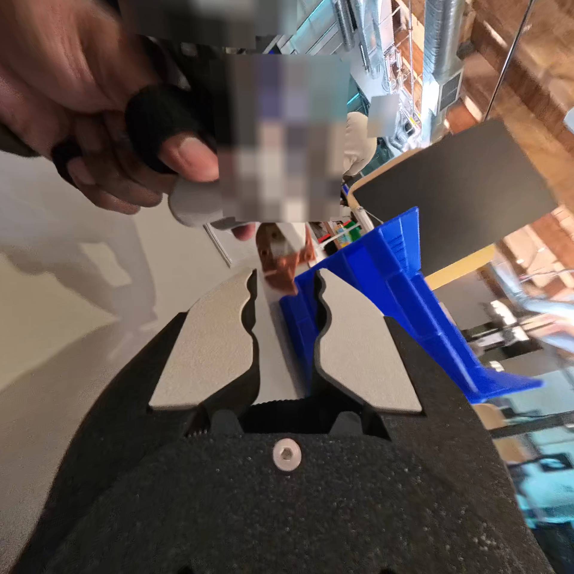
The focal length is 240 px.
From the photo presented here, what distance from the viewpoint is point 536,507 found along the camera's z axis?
13.802ft

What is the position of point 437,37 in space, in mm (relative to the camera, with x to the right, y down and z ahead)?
(1818, -3016, 2915)

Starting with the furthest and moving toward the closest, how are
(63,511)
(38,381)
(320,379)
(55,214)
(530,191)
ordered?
(530,191)
(55,214)
(38,381)
(320,379)
(63,511)

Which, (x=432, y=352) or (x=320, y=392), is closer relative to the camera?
(x=320, y=392)

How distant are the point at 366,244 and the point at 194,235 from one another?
21.3 centimetres

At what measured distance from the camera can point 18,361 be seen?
0.420 feet

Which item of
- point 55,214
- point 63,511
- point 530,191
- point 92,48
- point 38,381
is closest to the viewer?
point 63,511

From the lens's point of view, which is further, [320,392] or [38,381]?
[38,381]

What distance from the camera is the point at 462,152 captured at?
61.0 centimetres

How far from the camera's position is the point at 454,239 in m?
0.586

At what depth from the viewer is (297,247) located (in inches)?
5.11

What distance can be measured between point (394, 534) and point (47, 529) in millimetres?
60

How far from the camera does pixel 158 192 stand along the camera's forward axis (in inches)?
5.83

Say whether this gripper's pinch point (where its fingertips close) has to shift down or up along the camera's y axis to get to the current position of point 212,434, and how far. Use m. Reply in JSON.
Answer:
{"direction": "down", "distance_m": 0.042}

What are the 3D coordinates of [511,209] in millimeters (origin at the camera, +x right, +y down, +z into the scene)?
(546, -189, 586)

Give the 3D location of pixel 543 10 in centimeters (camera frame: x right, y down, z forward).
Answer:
(262.3, -283.8, 246.7)

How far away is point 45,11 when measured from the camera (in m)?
0.089

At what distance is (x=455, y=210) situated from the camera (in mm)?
594

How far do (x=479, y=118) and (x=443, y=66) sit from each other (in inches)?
64.59

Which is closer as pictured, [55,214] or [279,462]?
[279,462]

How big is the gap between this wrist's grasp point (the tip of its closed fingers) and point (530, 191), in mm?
789

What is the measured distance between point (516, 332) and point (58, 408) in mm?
1890

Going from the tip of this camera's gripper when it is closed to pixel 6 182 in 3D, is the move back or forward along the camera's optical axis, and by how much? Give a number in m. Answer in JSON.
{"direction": "forward", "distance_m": 0.019}

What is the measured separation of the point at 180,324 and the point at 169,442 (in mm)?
41

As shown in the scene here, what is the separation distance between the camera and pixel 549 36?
2440 mm

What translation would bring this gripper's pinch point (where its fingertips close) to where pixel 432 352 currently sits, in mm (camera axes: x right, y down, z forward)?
(146, 74, 97)

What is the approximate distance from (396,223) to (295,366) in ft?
0.752
